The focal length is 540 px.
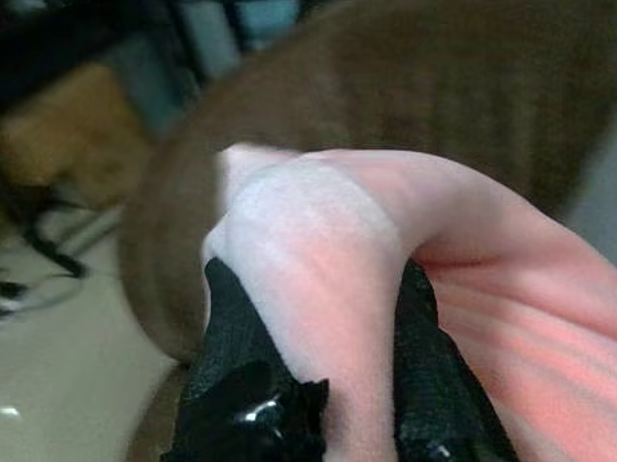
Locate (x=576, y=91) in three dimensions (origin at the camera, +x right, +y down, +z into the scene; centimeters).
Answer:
(24.3, -12.7, 50.6)

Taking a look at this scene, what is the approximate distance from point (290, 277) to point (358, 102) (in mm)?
568

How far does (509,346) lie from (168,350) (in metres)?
0.605

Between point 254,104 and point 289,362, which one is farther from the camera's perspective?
point 254,104

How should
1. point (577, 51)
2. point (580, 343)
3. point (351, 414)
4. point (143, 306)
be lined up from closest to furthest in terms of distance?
1. point (351, 414)
2. point (580, 343)
3. point (577, 51)
4. point (143, 306)

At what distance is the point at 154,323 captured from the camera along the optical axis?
0.636 meters

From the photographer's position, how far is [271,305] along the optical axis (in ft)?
0.206

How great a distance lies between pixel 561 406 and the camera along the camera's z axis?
0.095 m

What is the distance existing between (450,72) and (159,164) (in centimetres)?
33.7

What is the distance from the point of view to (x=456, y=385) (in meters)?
0.063

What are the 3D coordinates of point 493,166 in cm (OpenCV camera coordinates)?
(18.6, -6.6, 55.9)

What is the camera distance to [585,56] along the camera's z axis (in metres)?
0.498

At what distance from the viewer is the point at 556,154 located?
1.730 ft

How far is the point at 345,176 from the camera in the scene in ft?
0.241

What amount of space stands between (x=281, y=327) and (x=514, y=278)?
7.1cm

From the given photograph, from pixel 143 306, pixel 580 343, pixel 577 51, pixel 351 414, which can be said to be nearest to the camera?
pixel 351 414

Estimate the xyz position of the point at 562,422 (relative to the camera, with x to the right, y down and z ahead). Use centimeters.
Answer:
(4.1, 3.1, 9.3)

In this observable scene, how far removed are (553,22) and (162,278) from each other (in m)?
0.476

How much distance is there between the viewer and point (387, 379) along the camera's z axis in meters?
0.061

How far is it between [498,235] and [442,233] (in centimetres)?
1.8

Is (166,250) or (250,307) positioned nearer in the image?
(250,307)

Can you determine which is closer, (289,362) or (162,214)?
(289,362)

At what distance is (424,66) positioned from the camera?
1.884ft
